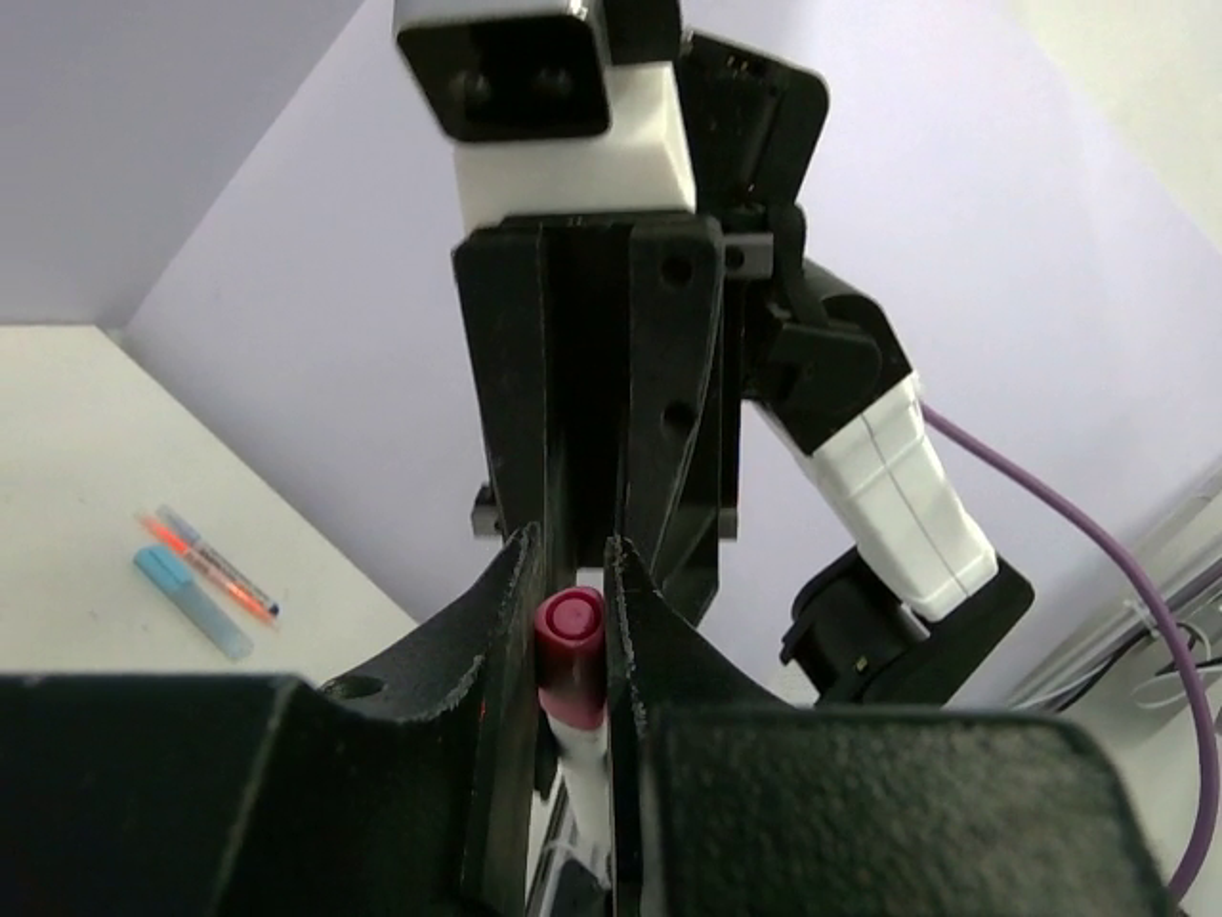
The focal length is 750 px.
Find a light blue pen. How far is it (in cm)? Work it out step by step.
Position in the image: (159, 564)
Opposite edges: (143, 548), (248, 654)
Apparent size = sqrt((248 - 143)^2 + (654 - 548)^2) = 149 px
Physical size: about 12.0 cm
Depth = focal length * physical size / apparent size = 750 * 12.0 / 149 = 60.4 cm
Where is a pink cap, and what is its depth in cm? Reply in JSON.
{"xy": [569, 639], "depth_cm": 11.7}
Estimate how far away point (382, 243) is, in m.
0.795
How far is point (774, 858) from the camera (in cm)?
3.1
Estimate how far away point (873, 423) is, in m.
0.325
